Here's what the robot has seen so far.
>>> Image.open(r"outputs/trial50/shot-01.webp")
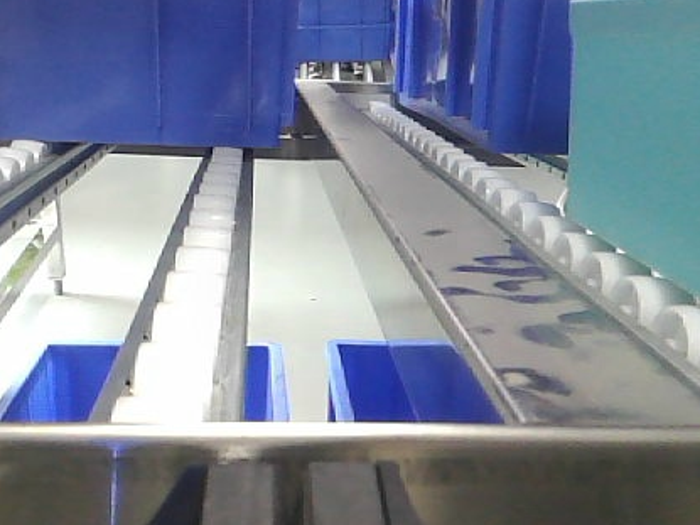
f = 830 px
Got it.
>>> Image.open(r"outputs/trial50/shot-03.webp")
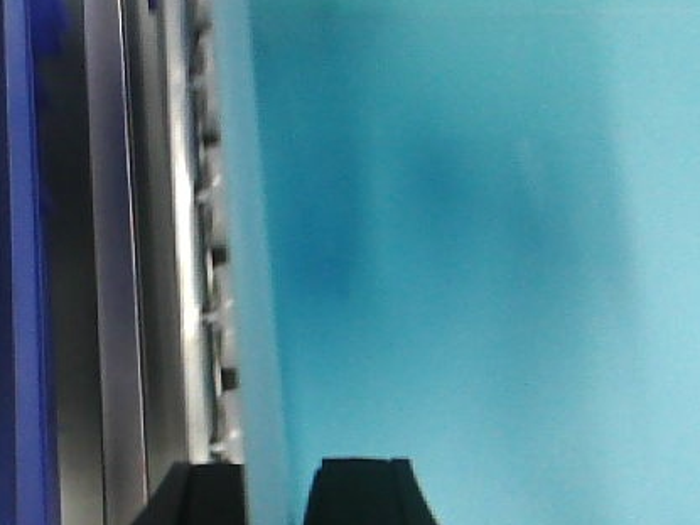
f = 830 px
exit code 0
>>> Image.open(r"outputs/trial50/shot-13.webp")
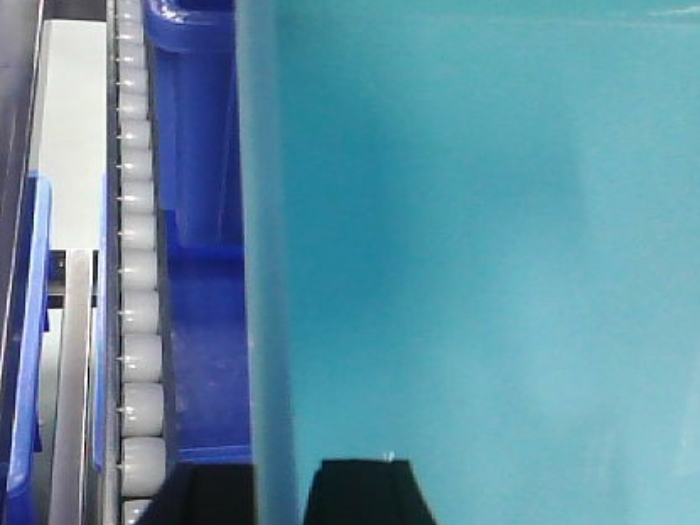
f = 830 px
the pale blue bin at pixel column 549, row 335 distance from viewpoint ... 215 millimetres
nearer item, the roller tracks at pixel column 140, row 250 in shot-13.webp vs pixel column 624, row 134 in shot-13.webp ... pixel column 624, row 134 in shot-13.webp
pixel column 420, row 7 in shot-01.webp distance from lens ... 1030 millimetres
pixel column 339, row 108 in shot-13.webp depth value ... 226 millimetres
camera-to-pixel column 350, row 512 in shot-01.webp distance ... 99 millimetres
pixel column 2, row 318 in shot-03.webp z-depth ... 212 millimetres
